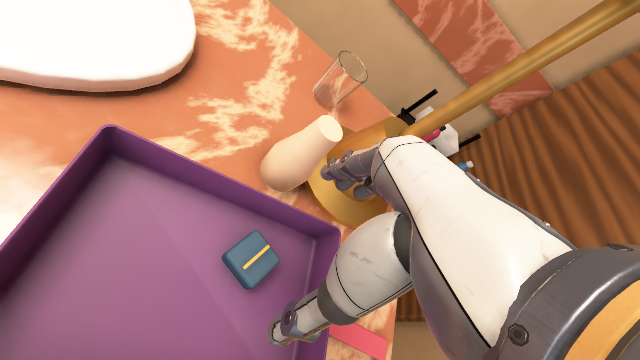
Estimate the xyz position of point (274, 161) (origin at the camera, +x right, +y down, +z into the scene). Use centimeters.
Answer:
(-6.0, -2.4, 36.0)

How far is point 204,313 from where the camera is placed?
284mm

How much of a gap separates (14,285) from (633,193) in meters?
1.23

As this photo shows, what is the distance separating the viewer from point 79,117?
290mm

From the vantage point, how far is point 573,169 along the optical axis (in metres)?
0.91

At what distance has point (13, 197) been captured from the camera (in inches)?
9.37

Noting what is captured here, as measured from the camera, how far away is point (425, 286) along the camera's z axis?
0.257 ft

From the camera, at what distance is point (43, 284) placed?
0.743 feet

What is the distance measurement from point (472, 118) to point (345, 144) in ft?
4.01

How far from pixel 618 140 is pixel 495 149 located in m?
0.40

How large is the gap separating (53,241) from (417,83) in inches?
54.90

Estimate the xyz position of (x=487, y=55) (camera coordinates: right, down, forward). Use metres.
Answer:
(0.695, -0.517, 1.127)

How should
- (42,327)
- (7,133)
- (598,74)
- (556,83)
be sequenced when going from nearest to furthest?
(42,327) < (7,133) < (598,74) < (556,83)

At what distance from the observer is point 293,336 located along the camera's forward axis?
0.14m

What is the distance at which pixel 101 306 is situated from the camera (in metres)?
0.24

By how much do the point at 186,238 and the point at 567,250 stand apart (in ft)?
1.04

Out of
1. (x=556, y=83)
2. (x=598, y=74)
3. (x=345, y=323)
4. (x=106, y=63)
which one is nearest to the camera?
(x=345, y=323)

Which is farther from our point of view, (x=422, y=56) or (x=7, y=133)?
(x=422, y=56)

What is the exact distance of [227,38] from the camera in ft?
1.50

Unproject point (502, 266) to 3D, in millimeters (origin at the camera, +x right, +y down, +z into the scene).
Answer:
(44, 21, 65)

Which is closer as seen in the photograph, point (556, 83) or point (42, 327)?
point (42, 327)

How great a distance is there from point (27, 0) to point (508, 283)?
449 mm

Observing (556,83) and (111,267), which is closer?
(111,267)
